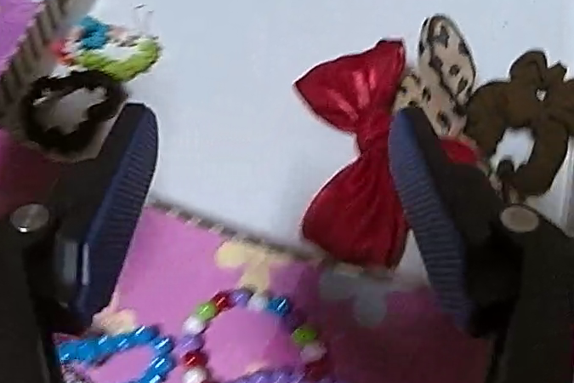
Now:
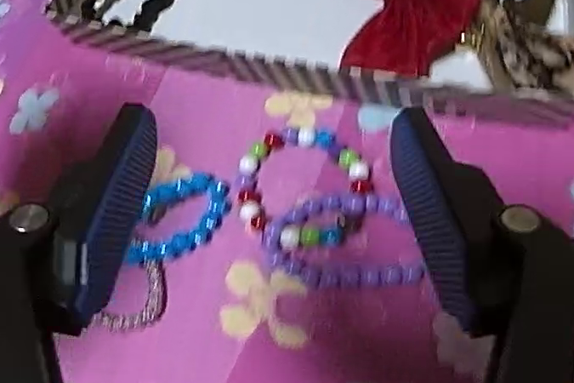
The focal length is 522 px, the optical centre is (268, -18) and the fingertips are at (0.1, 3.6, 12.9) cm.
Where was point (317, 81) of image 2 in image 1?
[273, 243]
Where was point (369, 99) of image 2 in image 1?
[333, 265]
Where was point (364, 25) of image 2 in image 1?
[332, 182]
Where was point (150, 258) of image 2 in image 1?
out of view
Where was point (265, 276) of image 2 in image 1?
out of view
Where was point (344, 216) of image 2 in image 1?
out of view
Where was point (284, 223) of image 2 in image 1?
out of view
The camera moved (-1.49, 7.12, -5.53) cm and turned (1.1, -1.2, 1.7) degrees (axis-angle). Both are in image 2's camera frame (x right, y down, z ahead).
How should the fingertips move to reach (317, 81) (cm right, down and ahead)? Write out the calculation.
Match in image 1: (273, 243)
Lens distortion: too large to triangulate
Depth ≈ 25.8 cm
Right of the camera = (x - centre x) · depth / focal length = (317 - 268) · 25.8 / 522 = 2.4 cm
Down from the camera = (y - centre y) · depth / focal length = (81 - (-18)) · 25.8 / 522 = 4.9 cm
From the fingertips = (right, down, depth) - fingertips = (2.4, 4.9, 25.8) - (0.1, 3.6, 12.9) = (2.3, 1.3, 12.9) cm
Would the fingertips close on that exact spot? no
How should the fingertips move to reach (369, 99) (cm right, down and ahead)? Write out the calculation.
Match in image 1: (333, 265)
Lens distortion: too large to triangulate
Depth ≈ 25.5 cm
Right of the camera ≈ 5.1 cm
Down from the camera ≈ 5.9 cm
From the fingertips = (right, down, depth) - fingertips = (5.1, 5.9, 25.5) - (0.1, 3.6, 12.9) = (5.0, 2.3, 12.6) cm
Would the fingertips close on that exact spot? no
